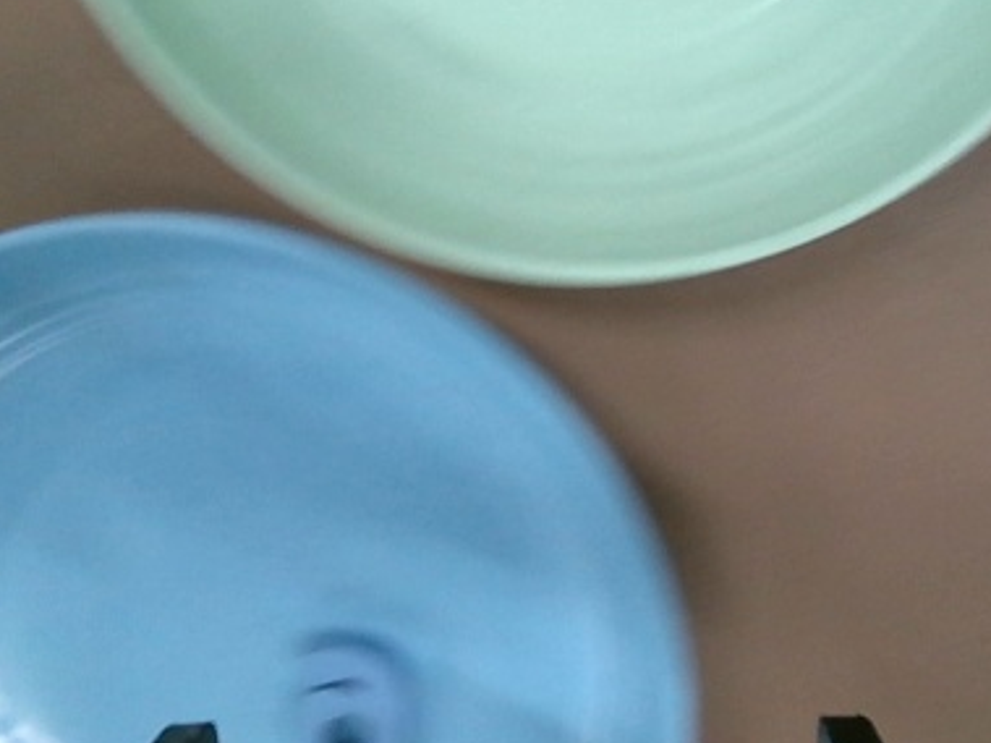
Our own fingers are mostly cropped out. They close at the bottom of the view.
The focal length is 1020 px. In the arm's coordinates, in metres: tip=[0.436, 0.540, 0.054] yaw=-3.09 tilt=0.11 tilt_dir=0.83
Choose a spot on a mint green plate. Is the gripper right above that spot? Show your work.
Mint green plate: at (539, 6)
Spot straight below the gripper: (556, 591)
Error right in the picture ≈ -0.002 m
Error up in the picture ≈ 0.121 m
Picture right, in the arm's axes = (cos(yaw), sin(yaw)) = (cos(-3.09), sin(-3.09)) = (-0.999, -0.052)
Picture up, in the arm's axes = (-sin(yaw), cos(yaw)) = (0.052, -0.999)
Move = error right × picture right + error up × picture up = -0.002 × (-0.999, -0.052) + 0.121 × (0.052, -0.999) = (0.008, -0.121) m
New position = tip + move = (0.436, 0.540) + (0.008, -0.121) = (0.444, 0.419) m
Length of the move = √(0.008² + (-0.121)²) = 0.121 m
Lined up (within 0.02 m)? 0.121 ≥ 0.02, so no
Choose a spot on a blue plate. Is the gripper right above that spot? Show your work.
Blue plate: at (121, 477)
Spot straight below the gripper: (556, 591)
Error right in the picture ≈ -0.097 m
Error up in the picture ≈ 0.024 m
Picture right, in the arm's axes = (cos(yaw), sin(yaw)) = (cos(-3.09), sin(-3.09)) = (-0.999, -0.052)
Picture up, in the arm's axes = (-sin(yaw), cos(yaw)) = (0.052, -0.999)
Move = error right × picture right + error up × picture up = -0.097 × (-0.999, -0.052) + 0.024 × (0.052, -0.999) = (0.098, -0.019) m
New position = tip + move = (0.436, 0.540) + (0.098, -0.019) = (0.534, 0.521) m
Length of the move = √(0.098² + (-0.019)²) = 0.100 m
Lined up (within 0.02 m)? 0.100 ≥ 0.02, so no
